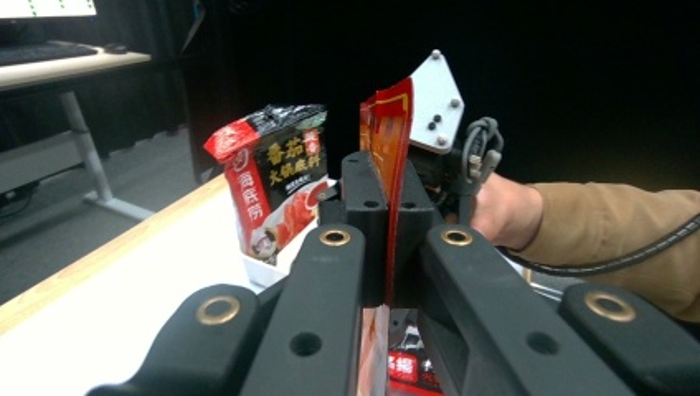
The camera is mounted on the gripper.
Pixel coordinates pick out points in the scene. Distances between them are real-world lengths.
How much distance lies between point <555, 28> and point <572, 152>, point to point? Roughly 32.1 cm.
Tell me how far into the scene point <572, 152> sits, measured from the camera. Roughly 96.2 cm.
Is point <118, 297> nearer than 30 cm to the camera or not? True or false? False.
